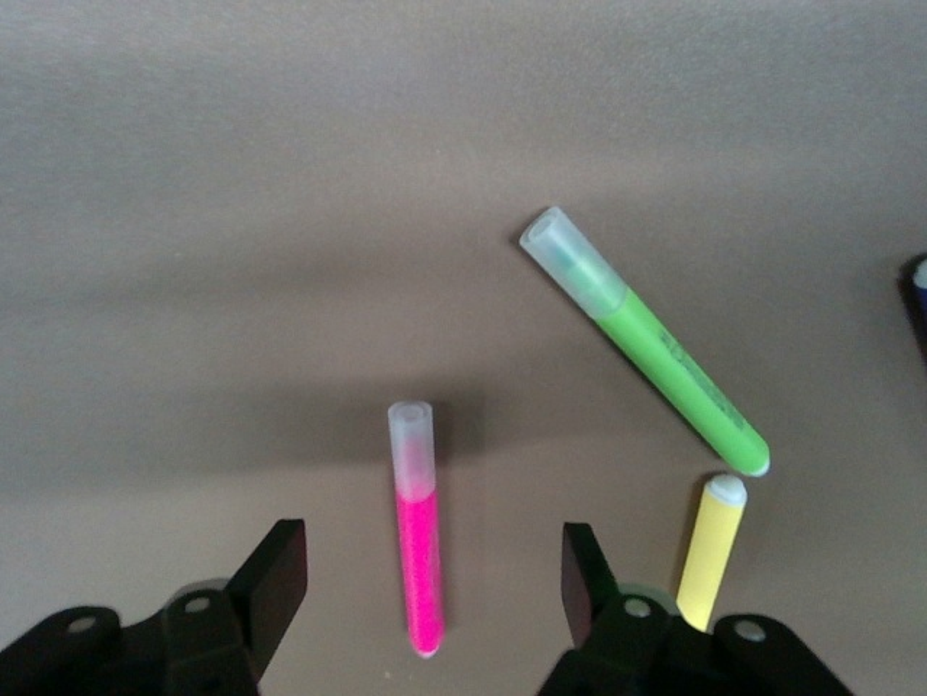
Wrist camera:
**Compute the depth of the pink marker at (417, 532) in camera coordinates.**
Approximately 22.6 centimetres.

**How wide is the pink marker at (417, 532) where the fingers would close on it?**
Approximately 1.6 centimetres.

